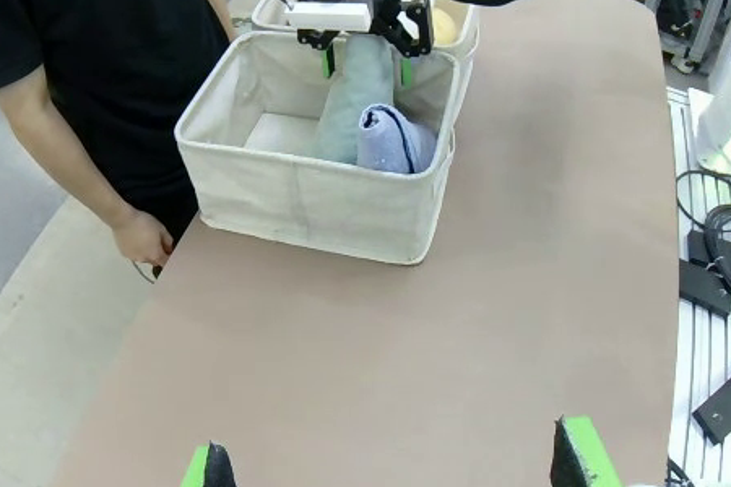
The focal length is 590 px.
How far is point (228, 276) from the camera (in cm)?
66.6
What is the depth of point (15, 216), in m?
1.922
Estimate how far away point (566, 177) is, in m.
0.723
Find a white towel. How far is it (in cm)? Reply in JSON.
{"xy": [395, 145], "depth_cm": 55.1}
